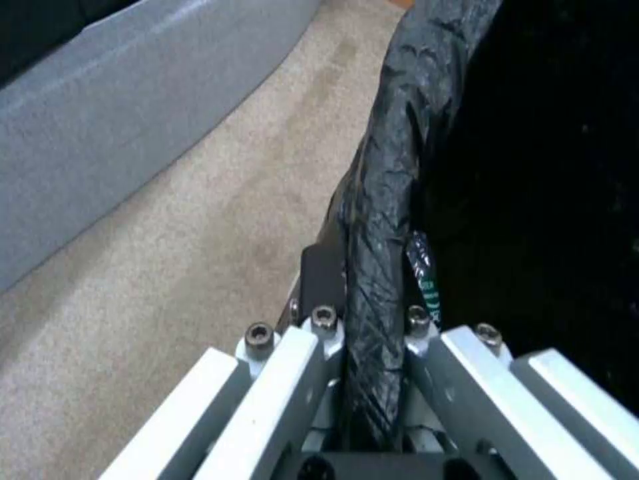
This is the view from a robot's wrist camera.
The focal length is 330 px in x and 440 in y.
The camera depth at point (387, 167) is 104 mm.
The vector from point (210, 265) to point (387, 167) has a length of 418 mm.
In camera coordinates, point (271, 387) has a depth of 74 mm.
